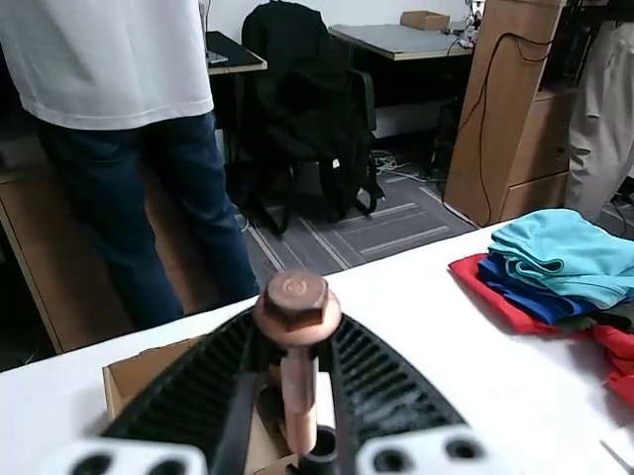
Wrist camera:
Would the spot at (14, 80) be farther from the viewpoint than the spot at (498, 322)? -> yep
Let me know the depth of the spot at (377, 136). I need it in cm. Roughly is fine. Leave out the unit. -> 266
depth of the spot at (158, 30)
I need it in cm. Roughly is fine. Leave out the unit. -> 86
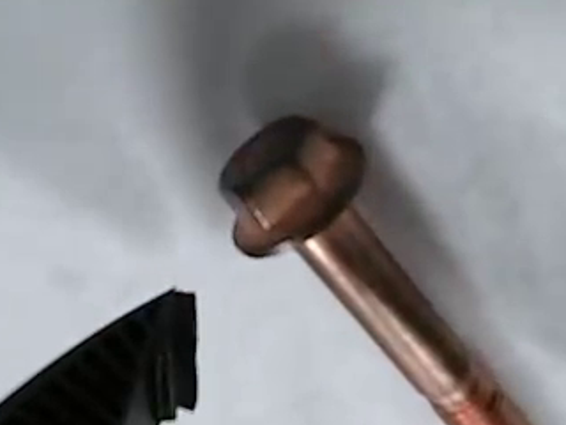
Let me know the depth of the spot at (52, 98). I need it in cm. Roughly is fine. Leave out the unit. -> 13
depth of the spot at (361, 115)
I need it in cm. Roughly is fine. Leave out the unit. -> 12
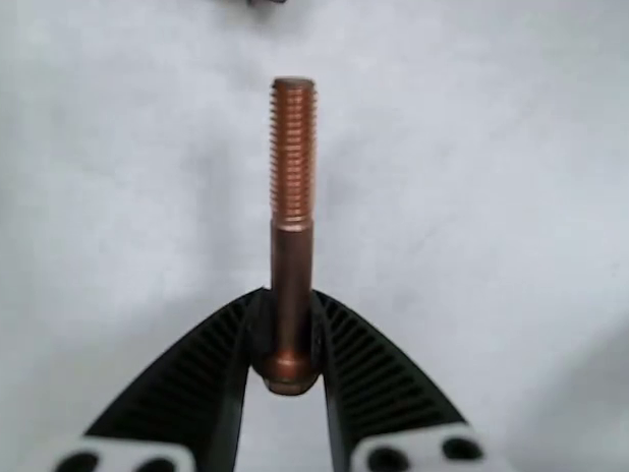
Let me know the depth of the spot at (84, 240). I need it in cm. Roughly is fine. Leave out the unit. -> 15
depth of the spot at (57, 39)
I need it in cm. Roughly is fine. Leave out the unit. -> 12
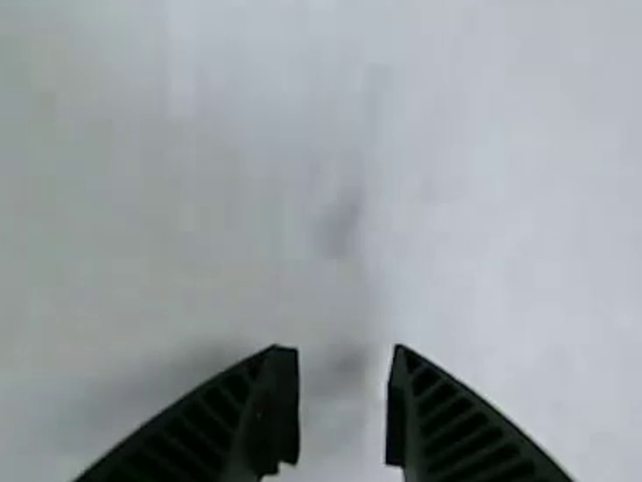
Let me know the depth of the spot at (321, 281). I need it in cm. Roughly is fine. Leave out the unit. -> 14
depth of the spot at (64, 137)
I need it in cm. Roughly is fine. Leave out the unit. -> 14
